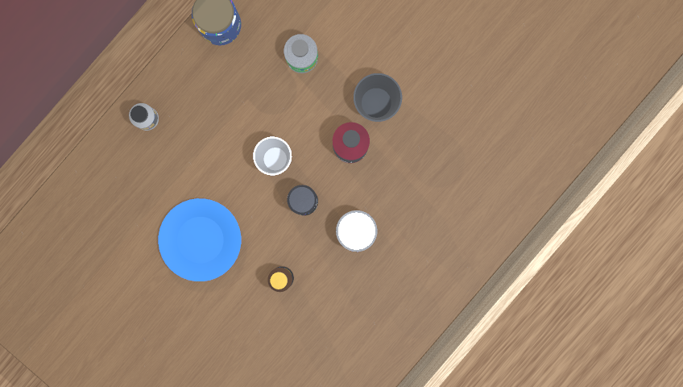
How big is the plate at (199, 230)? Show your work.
Actual span ≈ 15.3 cm
Edges: (199, 198), (199, 280)
Span in pixels = 280 - 198 = 82 px
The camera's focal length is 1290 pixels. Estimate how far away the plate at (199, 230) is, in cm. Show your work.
Distance from the camera = focal length × actual span / span in pixels = 1290 × 15.3 / 82 = 240.7 cm
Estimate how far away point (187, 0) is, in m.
3.177
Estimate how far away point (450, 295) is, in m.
2.411
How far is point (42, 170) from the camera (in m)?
3.165
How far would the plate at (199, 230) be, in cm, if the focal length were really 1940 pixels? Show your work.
Distance from the camera = focal length × actual span / span in pixels = 1940 × 15.3 / 82 = 362.0 cm
